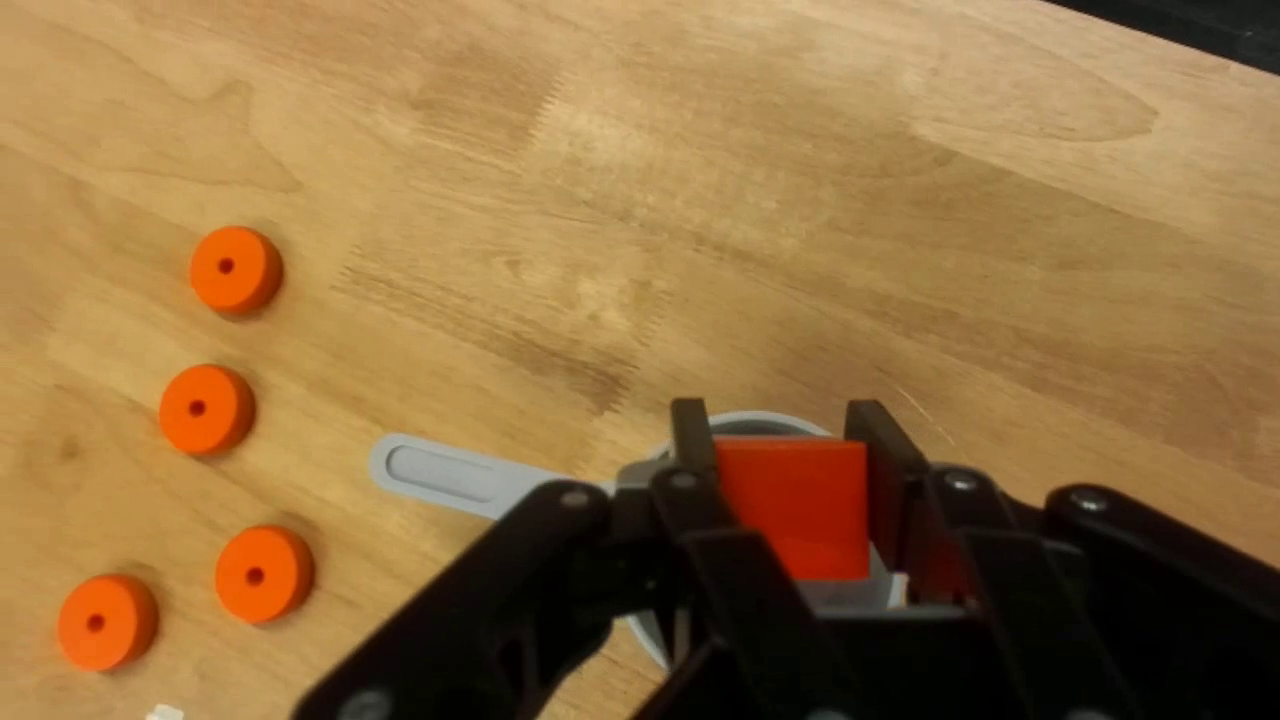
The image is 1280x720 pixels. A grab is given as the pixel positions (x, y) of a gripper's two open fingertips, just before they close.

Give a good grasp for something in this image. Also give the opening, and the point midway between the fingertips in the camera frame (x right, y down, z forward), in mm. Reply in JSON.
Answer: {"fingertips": [[106, 548], [122, 692]], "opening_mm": 59, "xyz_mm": [-217, 105, 301]}

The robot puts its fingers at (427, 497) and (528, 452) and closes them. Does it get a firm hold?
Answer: No

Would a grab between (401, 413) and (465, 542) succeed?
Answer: Yes

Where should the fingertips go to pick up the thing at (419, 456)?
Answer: [[462, 530], [492, 420]]

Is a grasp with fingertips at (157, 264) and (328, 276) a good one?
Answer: Yes

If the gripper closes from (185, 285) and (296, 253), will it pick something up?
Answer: Yes

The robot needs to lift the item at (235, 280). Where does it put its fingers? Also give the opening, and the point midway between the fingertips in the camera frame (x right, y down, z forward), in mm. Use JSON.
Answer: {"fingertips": [[213, 334], [269, 210]], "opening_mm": 59, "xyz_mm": [-173, -40, 316]}

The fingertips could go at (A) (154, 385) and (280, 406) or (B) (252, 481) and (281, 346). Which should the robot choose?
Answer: A

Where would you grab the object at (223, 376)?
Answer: [[200, 477], [224, 343]]

